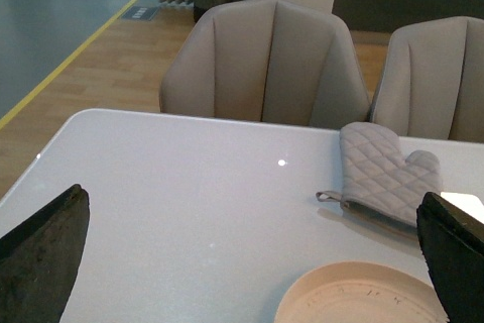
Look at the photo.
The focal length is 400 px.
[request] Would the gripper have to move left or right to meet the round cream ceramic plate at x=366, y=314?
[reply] right
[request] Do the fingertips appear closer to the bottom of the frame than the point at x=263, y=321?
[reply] no
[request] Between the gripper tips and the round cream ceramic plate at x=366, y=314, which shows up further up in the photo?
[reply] the gripper tips
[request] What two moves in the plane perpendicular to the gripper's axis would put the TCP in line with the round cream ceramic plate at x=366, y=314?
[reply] 15.6 cm to the right; 33.2 cm down
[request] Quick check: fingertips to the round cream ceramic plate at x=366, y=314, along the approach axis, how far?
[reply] 19.1 cm
